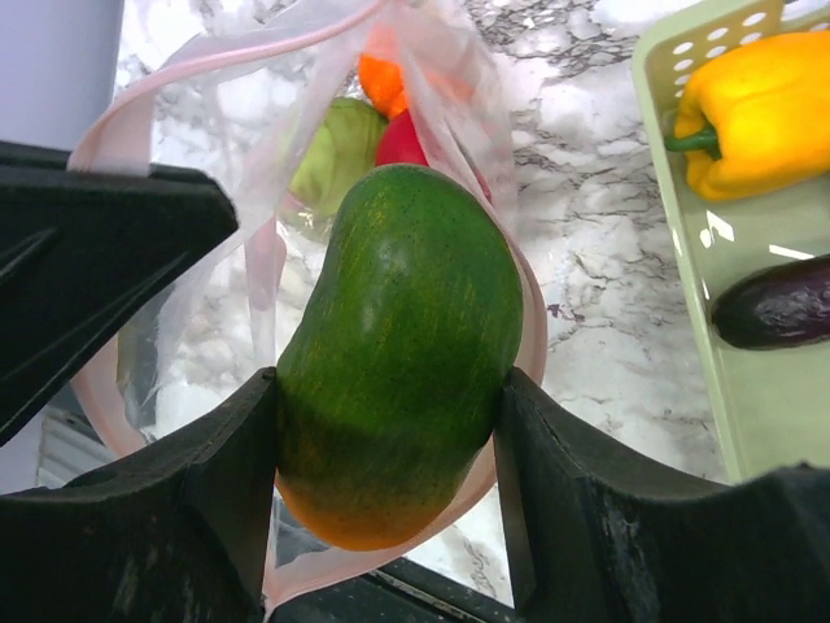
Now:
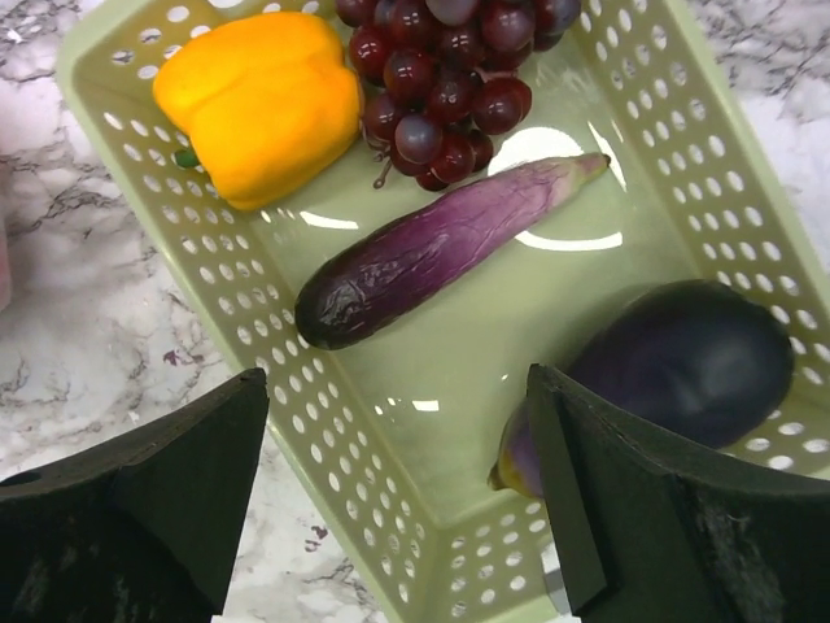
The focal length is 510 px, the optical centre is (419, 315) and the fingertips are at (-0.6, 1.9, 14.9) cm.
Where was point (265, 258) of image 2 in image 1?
[690, 249]
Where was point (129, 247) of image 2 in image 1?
[555, 207]
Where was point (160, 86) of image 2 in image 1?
[711, 77]
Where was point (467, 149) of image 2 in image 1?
out of view
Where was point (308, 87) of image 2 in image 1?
out of view
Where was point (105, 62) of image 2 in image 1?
[669, 51]
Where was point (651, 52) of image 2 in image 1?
out of view
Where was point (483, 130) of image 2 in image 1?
out of view
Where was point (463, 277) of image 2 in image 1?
out of view
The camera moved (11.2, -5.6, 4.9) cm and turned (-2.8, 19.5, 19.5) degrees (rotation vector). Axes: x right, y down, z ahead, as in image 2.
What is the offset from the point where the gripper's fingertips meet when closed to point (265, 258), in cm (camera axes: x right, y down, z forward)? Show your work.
In image 1: (690, 249)
Lens distortion: small
With the camera's turn undone = (690, 249) rotated by (2.8, -19.5, -19.5) degrees = (463, 180)
Parallax in x = 463 - 265 = 198 px
Pixels from centre = 463 - 419 = 44 px
Depth = (focal length · move right - pixels from centre · move ahead) / parallax = (510 · 11.2 - 44 · 4.9) / 198 = (5712 - 215.6) / 198 = 5496.4 / 198 = 27.8 cm
Right of the camera = (x - centre x) · depth / focal length = (265 - 419) · 27.8 / 510 = -8.4 cm
Down from the camera = (y - centre y) · depth / focal length = (258 - 315) · 27.8 / 510 = -3.1 cm
From the fingertips = (right, down, depth) - fingertips = (-8.4, -3.1, 27.8) - (-0.6, 1.9, 14.9) = (-7.8, -5.0, 12.9) cm
Between the fingers? no
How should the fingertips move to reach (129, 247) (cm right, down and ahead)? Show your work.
In image 1: (555, 207)
Lens distortion: small
With the camera's turn undone = (555, 207) rotated by (2.8, -19.5, -19.5) degrees = (334, 173)
Parallax in x = 334 - 129 = 205 px
Pixels from centre = 334 - 419 = -85 px
Depth = (focal length · move right - pixels from centre · move ahead) / parallax = (510 · 11.2 - (-85) · 4.9) / 205 = (5712 - (-416.5)) / 205 = 6128.5 / 205 = 29.9 cm
Right of the camera ≈ -17.2 cm
Down from the camera ≈ -4.0 cm
From the fingertips = (right, down, depth) - fingertips = (-17.2, -4.0, 29.9) - (-0.6, 1.9, 14.9) = (-16.6, -5.9, 15.0) cm
Between the fingers? no
